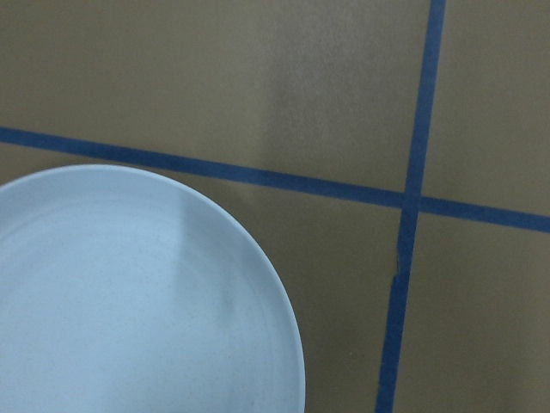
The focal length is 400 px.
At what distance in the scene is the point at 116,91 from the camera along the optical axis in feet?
0.83

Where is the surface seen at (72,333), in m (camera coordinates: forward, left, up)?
(0.230, 0.118, -0.074)

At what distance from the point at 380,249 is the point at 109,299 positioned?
0.16 meters

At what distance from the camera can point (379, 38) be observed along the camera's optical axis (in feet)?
0.84

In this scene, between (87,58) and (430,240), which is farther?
(87,58)

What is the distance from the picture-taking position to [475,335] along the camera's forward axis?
0.23m

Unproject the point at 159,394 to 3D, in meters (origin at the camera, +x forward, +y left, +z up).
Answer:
(0.225, 0.066, -0.107)

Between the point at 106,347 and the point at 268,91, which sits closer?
the point at 106,347

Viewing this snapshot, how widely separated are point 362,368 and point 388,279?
0.175 ft

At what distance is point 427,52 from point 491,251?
0.13 meters

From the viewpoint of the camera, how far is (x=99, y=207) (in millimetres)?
231

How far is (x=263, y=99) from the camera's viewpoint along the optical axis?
252mm

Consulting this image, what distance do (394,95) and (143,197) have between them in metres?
0.17

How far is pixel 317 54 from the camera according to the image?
0.838 ft

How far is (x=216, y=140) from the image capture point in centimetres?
24.9

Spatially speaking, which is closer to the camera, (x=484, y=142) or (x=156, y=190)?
(x=156, y=190)

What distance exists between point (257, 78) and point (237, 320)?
149 mm

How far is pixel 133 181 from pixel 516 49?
9.91 inches

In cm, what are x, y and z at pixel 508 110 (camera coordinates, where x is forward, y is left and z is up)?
(24.8, -14.5, 5.9)

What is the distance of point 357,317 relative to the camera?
23.3 centimetres

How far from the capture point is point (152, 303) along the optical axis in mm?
232
